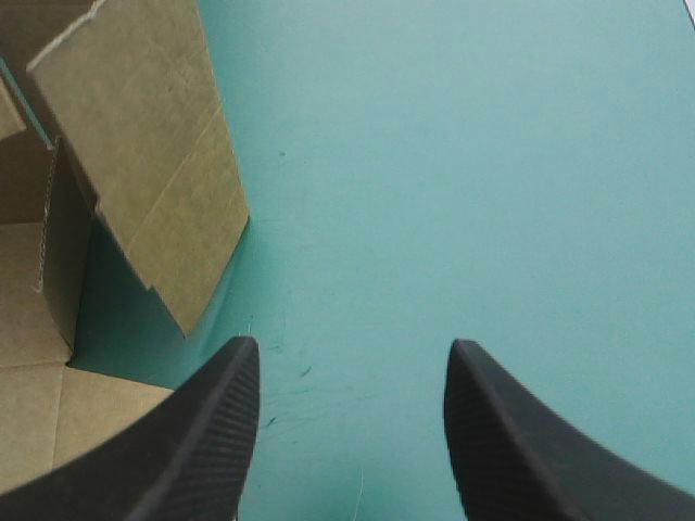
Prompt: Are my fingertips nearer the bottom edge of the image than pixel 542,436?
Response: No.

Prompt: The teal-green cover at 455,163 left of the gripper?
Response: No.

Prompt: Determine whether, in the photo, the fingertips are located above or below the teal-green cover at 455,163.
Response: Below.

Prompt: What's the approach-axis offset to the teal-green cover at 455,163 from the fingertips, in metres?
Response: 0.276 m.

